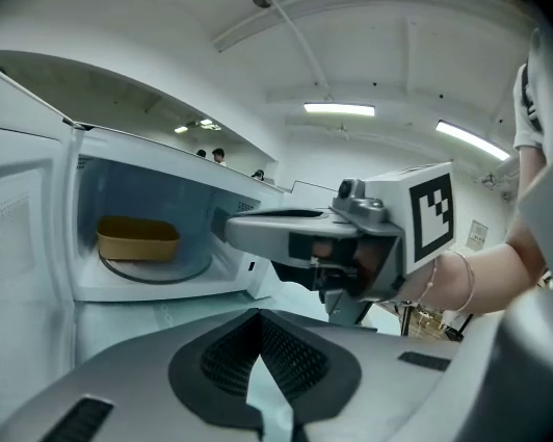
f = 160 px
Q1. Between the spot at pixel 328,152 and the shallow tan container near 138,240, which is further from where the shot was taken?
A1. spot at pixel 328,152

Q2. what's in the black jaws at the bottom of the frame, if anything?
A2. Nothing, the jaws look empty.

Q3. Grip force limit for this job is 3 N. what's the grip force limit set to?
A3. 3 N

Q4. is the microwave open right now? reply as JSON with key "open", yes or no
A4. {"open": "yes"}

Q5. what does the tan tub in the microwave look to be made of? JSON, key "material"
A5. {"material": "plastic"}

